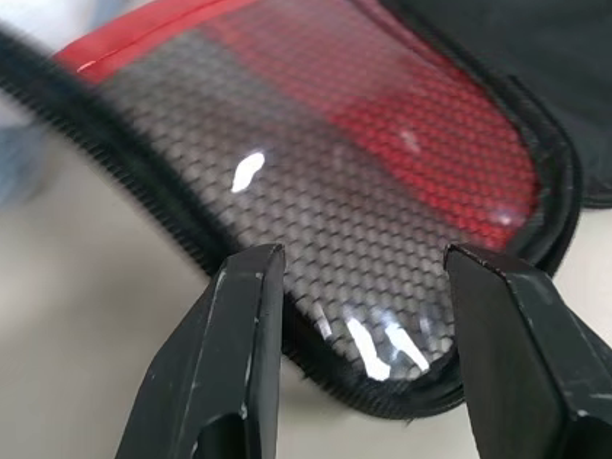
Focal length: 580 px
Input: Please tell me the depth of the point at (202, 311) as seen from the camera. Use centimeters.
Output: 7.6 centimeters
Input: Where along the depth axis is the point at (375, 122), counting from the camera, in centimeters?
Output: 16.0 centimeters
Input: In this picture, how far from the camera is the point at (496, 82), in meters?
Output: 0.183 meters
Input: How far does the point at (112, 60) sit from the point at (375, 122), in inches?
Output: 2.8 inches
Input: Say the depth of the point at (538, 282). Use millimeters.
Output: 79 millimeters
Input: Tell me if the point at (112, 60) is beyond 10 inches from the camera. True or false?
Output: false
